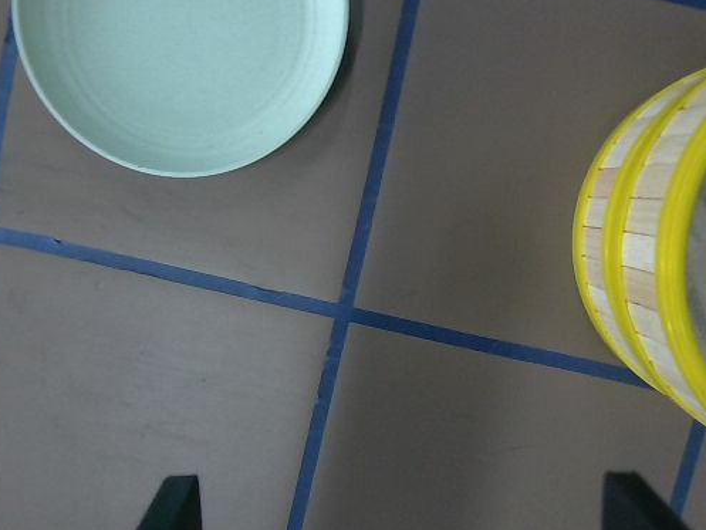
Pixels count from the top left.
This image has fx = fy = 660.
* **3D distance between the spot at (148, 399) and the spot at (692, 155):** 350mm
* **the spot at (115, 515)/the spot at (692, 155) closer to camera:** the spot at (692, 155)
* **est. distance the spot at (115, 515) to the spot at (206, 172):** 241mm
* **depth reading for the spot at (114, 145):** 402mm
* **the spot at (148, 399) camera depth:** 437mm
